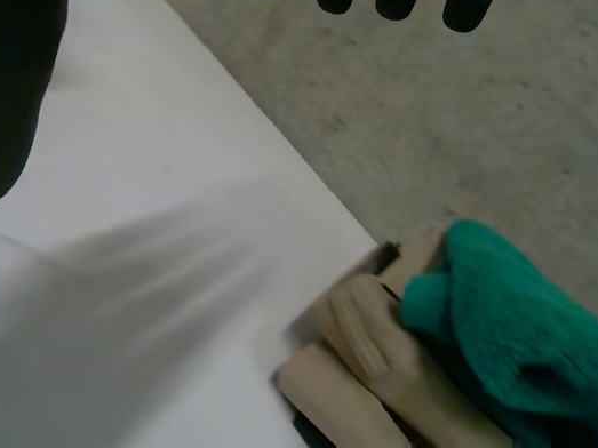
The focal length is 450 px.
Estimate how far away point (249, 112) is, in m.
0.653
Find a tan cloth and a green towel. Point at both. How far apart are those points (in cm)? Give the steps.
Tan cloth: pixel (356, 317), depth ~ 27.7 cm
Green towel: pixel (541, 357), depth ~ 19.5 cm
Difference across the image ~ 6.4 cm
Depth difference = 27.7 - 19.5 = 8.2 cm
Distance = sqrt(difference across the image**2 + depth difference**2) = sqrt(6.4**2 + 8.2**2) = 10.4 cm
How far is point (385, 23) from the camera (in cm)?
62.7
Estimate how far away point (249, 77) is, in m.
0.719
